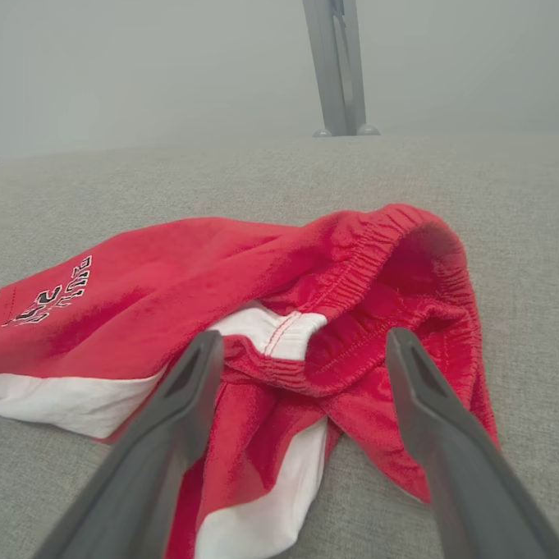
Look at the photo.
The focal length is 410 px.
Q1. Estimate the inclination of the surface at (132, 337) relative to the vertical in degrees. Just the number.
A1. 58

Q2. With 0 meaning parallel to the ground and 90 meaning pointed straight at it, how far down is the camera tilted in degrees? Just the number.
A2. 42

